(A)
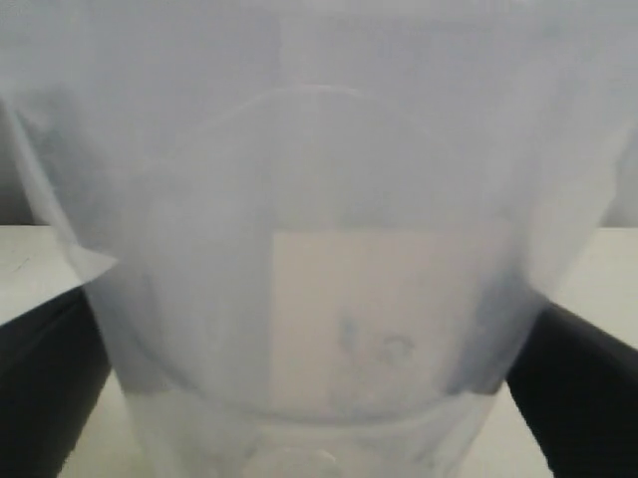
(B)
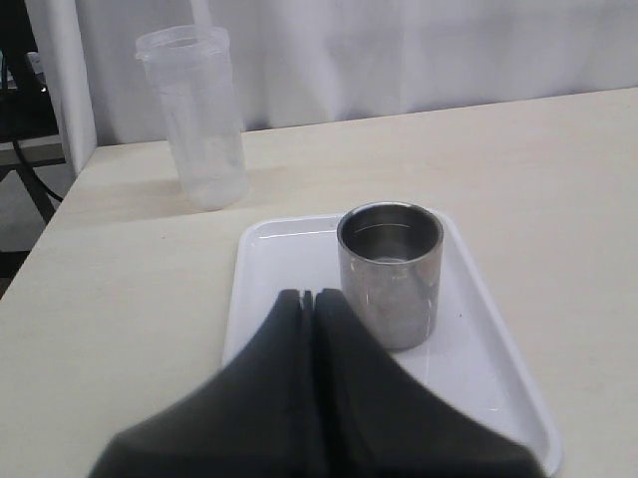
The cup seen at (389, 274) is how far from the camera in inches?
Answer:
Approximately 12.0 in
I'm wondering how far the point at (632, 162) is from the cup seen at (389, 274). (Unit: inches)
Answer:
Approximately 14.8 in
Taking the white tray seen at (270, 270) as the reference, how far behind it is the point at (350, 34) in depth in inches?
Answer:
Approximately 8.1 in
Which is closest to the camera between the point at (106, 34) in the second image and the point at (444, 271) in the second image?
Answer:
The point at (444, 271) in the second image
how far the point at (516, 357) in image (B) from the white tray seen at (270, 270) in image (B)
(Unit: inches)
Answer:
Approximately 7.9 in
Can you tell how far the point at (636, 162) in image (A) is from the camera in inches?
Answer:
Approximately 11.3 in
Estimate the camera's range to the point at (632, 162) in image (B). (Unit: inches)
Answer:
Approximately 20.7 in
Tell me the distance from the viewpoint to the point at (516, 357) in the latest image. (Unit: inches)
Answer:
Approximately 12.4 in
